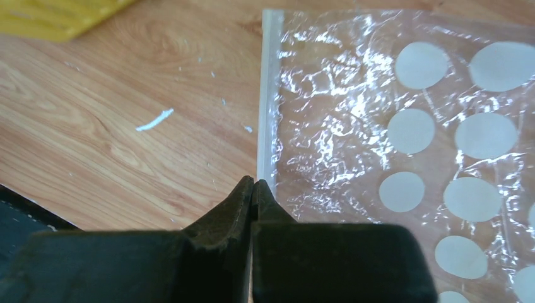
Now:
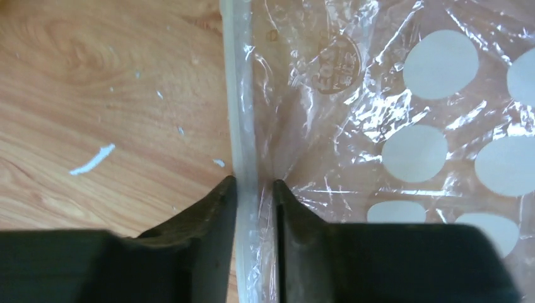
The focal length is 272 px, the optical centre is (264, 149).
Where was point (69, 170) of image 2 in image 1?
[136, 127]
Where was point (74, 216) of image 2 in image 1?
[130, 165]
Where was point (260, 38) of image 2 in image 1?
[287, 40]
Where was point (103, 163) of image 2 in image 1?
[162, 123]
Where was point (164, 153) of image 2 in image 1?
[208, 118]
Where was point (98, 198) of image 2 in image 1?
[152, 151]
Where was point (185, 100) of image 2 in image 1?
[230, 79]
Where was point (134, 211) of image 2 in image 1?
[176, 165]
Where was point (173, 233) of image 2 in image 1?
on the gripper
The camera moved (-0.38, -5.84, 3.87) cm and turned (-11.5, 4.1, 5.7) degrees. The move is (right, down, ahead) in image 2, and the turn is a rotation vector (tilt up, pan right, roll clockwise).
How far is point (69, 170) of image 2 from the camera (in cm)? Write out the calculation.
Same point in image 1: (136, 127)
Lens distortion: small
Corrected for the turn = (136, 127) rotated by (11.5, -4.1, -5.7) degrees = (102, 84)
Parallax in y = 84 - 170 = -86 px
Pixels from centre = 84 - 149 = -65 px
Depth = (focal length * move down - pixels from centre * move ahead) / parallax = (272 * (-5.84) - (-65) * 3.87) / (-86) = (-1588.48 - (-251.55)) / (-86) = -1336.93 / (-86) = 15.5 cm
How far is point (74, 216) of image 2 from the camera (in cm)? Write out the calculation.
Same point in image 1: (130, 165)
Lens distortion: small
Corrected for the turn = (130, 165) rotated by (11.5, -4.1, -5.7) degrees = (104, 125)
Parallax in y = 125 - 216 = -91 px
Pixels from centre = 125 - 149 = -24 px
Depth = (focal length * move down - pixels from centre * move ahead) / parallax = (272 * (-5.84) - (-24) * 3.87) / (-91) = (-1588.48 - (-92.88)) / (-91) = -1495.6 / (-91) = 16.4 cm
